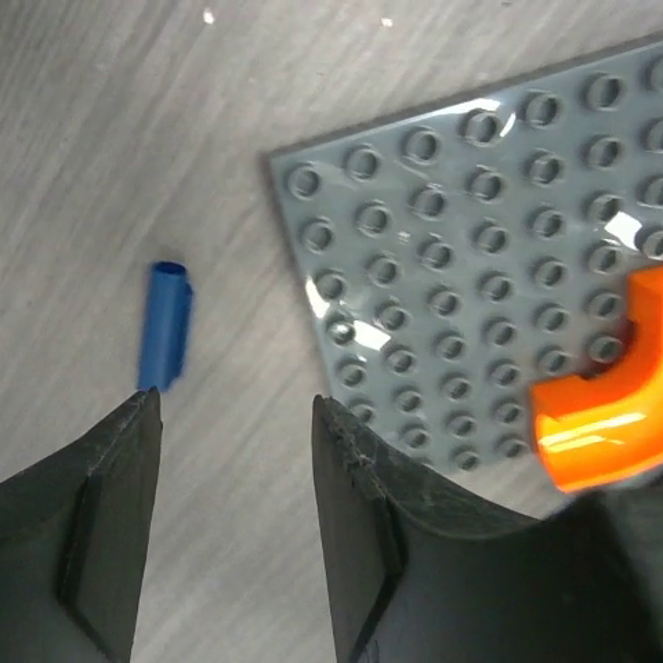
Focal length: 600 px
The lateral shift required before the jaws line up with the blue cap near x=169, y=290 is 2 cm left.
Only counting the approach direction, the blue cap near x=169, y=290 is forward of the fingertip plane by 4 cm.
